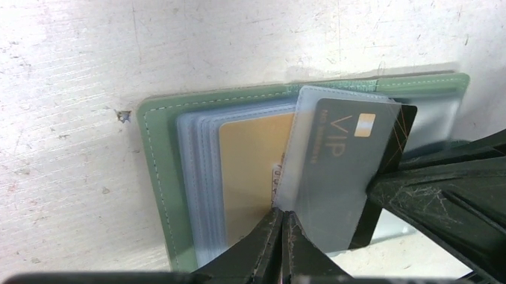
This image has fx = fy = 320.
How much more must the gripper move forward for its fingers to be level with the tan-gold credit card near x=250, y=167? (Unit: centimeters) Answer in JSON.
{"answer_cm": 1.2}
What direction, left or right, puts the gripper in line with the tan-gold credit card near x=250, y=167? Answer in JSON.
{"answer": "left"}
